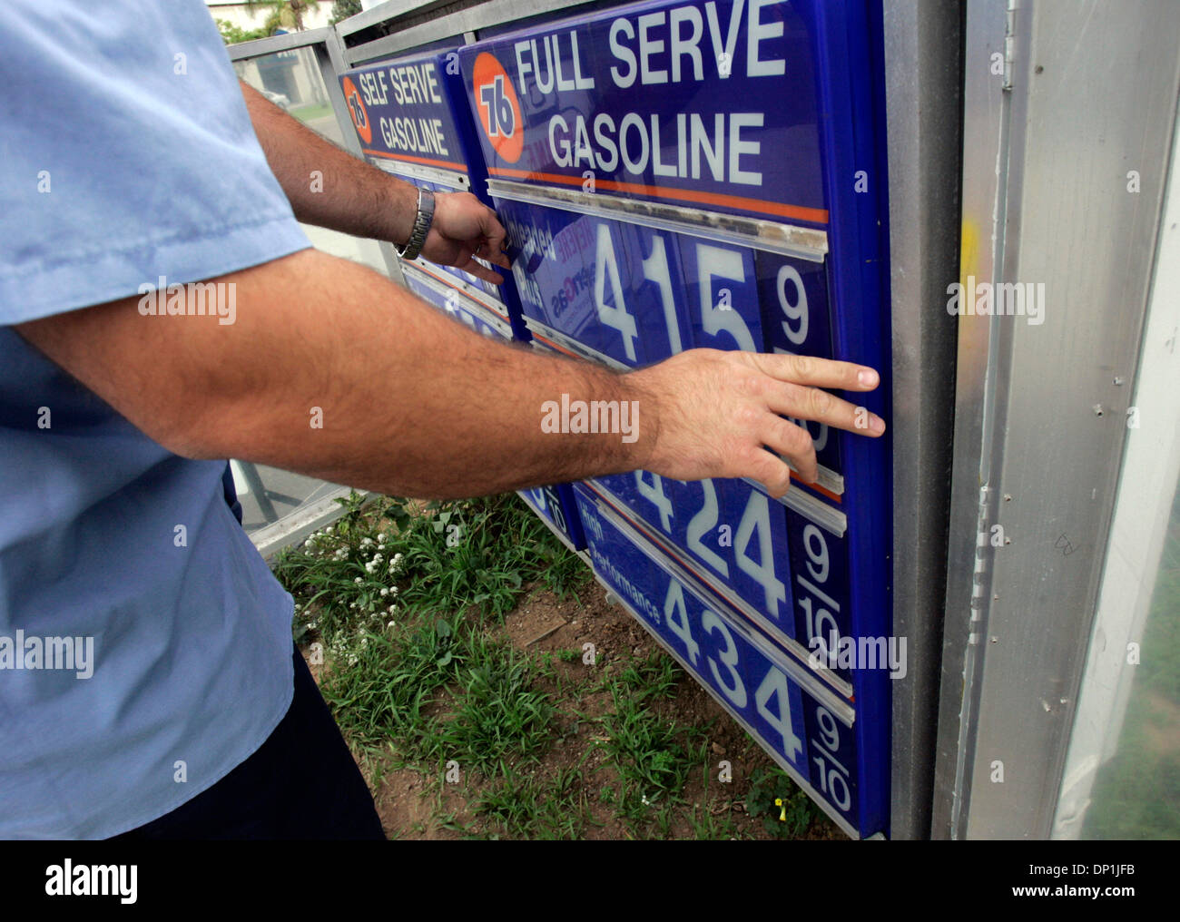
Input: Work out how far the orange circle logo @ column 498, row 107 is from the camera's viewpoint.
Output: 878 mm
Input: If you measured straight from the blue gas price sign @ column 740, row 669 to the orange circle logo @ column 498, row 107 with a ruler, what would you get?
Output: 537 mm
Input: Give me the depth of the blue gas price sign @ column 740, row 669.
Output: 874 mm
